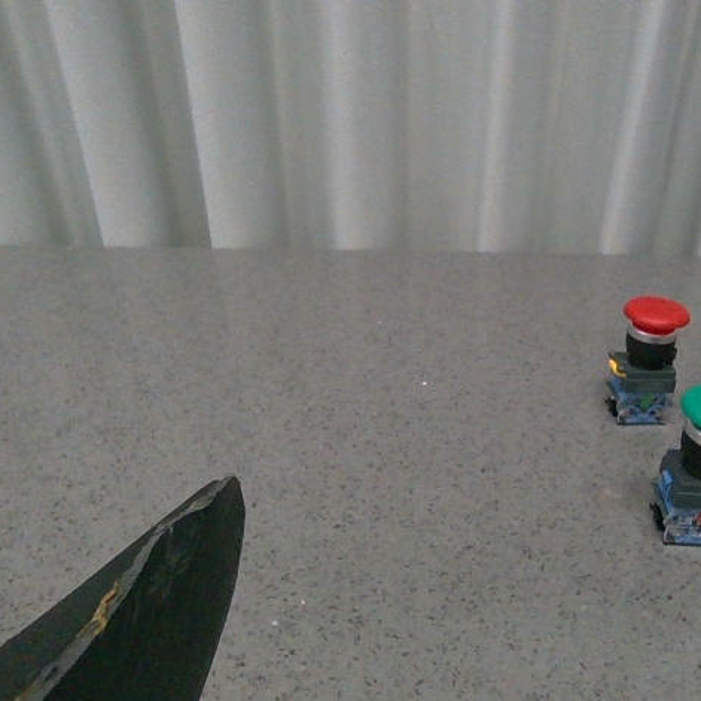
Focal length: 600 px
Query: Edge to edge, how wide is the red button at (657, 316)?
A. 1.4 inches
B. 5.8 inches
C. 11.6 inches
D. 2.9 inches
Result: A
